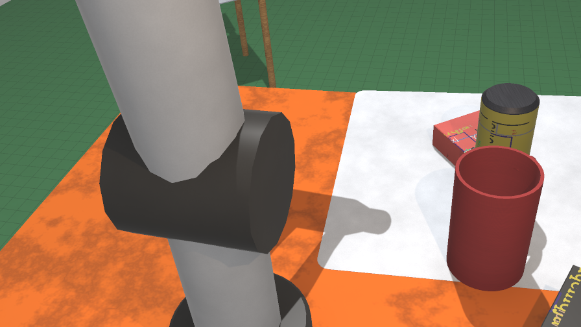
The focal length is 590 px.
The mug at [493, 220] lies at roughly 496 mm from the camera.
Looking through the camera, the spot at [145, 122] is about 333 mm away.
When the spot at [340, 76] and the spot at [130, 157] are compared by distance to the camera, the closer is the spot at [130, 157].
